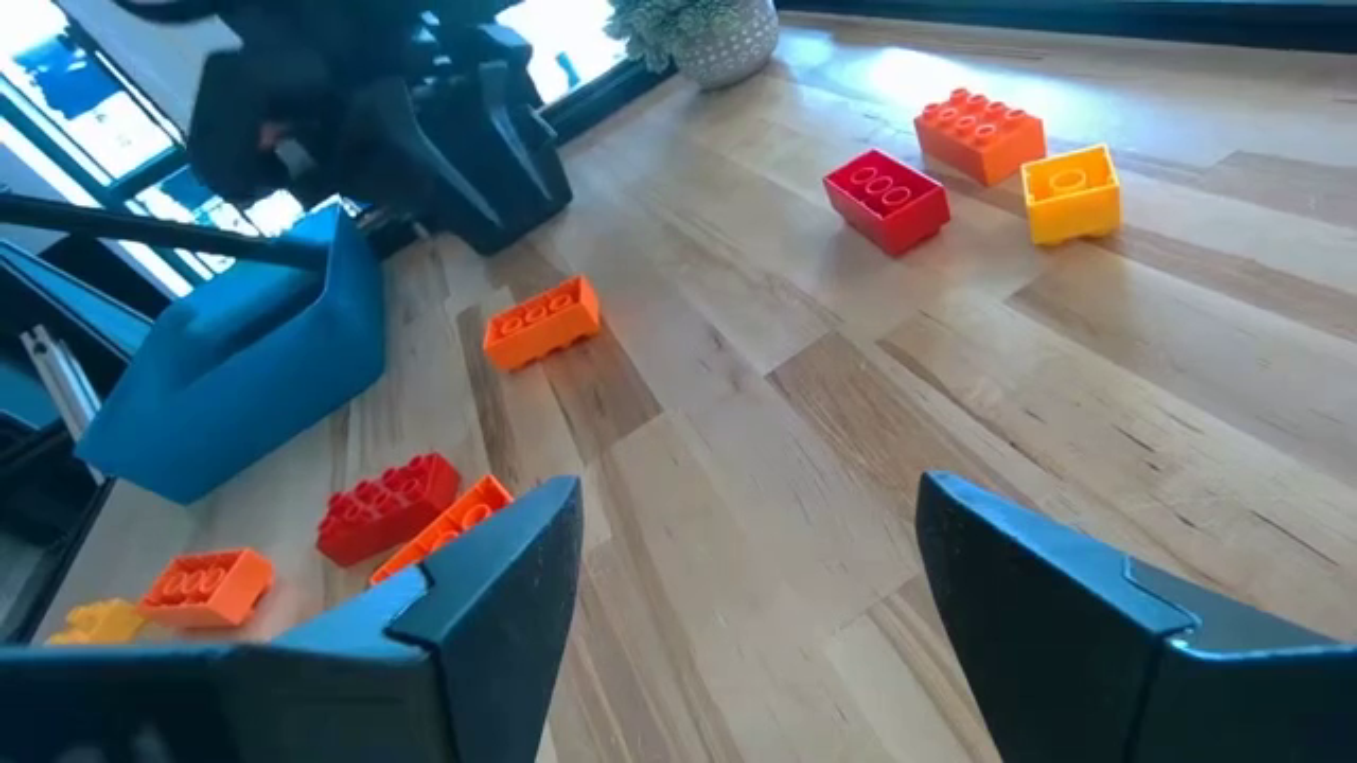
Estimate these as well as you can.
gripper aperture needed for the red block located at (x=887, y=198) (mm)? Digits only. 36
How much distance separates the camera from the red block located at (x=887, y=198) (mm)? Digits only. 323
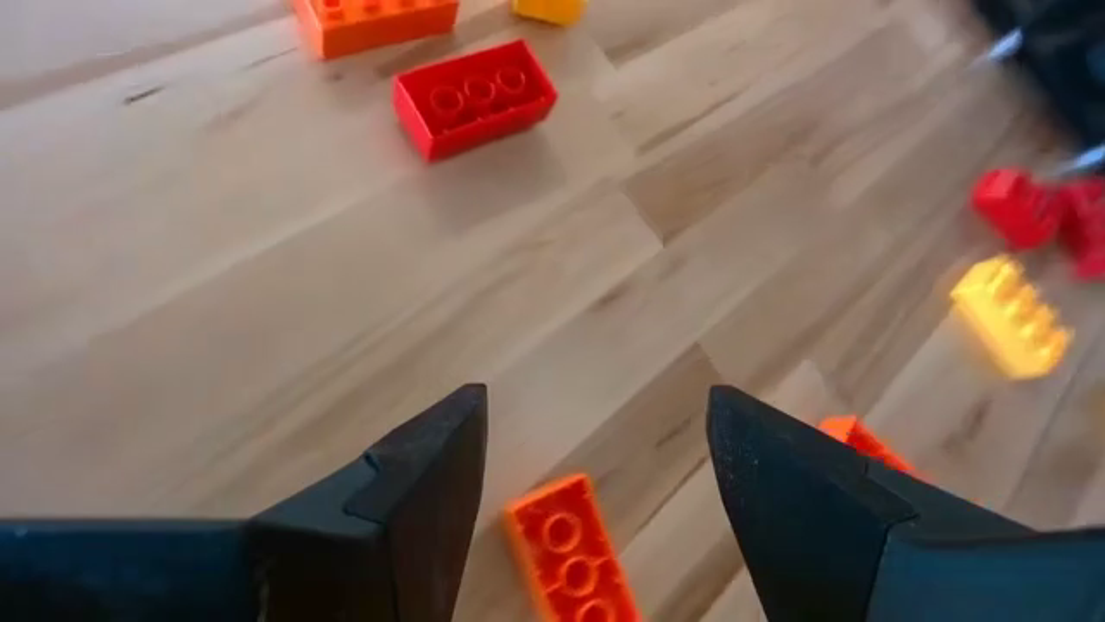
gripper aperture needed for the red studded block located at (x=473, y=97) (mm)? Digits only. 35
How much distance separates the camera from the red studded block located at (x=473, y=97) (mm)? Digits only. 238
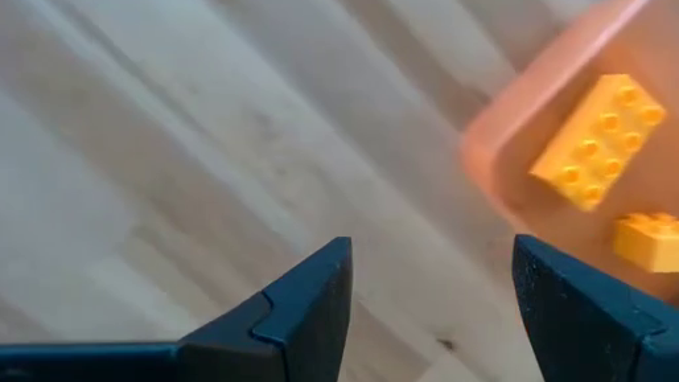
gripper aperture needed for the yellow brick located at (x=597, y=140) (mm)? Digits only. 36
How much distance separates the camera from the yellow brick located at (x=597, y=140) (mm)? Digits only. 210
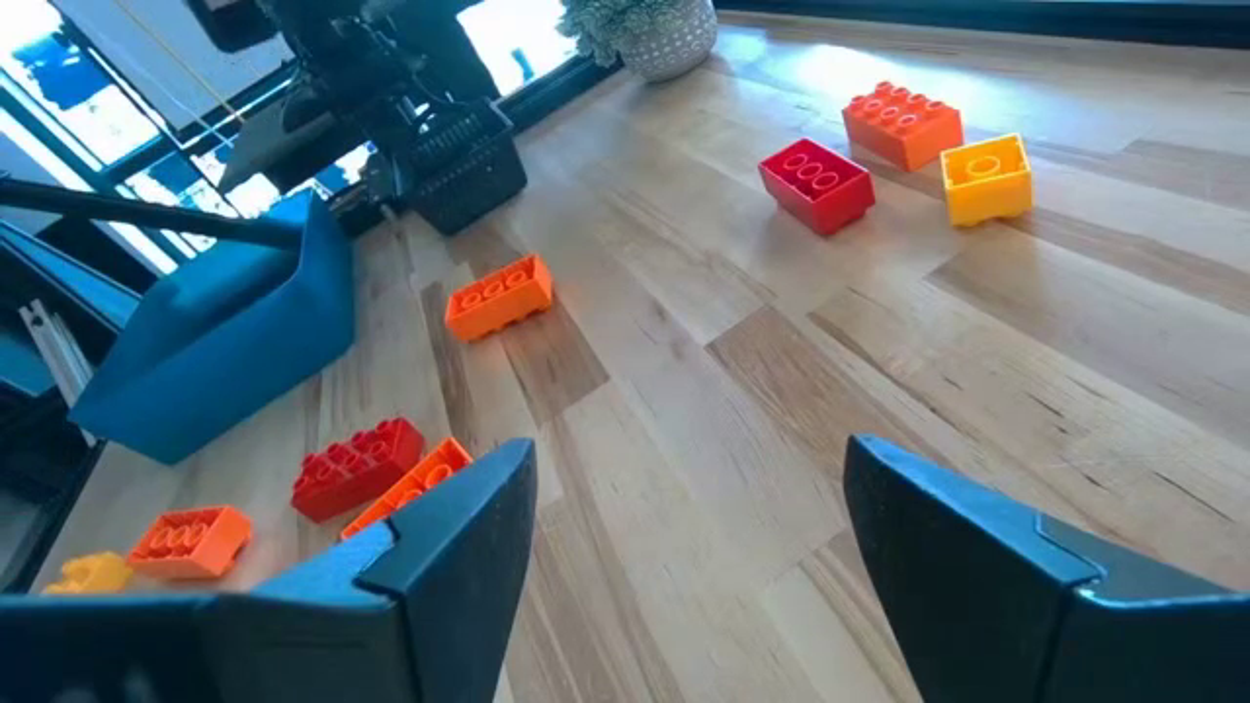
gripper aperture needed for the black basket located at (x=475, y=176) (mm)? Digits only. 98
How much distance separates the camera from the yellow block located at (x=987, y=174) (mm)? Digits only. 269
